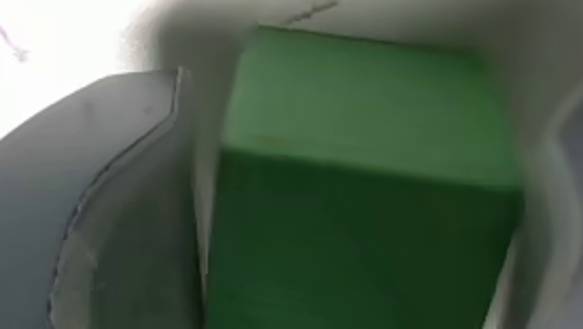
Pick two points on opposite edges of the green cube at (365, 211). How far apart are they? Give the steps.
Real span ≈ 3.8 cm
Endpoints: (217, 192), (513, 231)
Span in pixels = √((513 − 217)² + (231 − 192)²) = 299 px
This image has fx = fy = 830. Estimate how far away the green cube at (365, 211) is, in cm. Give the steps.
Depth = focal length × real span / span in pixels = 830 × 3.8 / 299 = 10.5 cm
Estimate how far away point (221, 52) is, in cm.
14.5
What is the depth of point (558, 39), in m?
0.13
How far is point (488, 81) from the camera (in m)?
0.13
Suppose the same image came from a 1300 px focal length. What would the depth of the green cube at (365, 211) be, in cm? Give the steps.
Depth = focal length × real span / span in pixels = 1300 × 3.8 / 299 = 16.5 cm
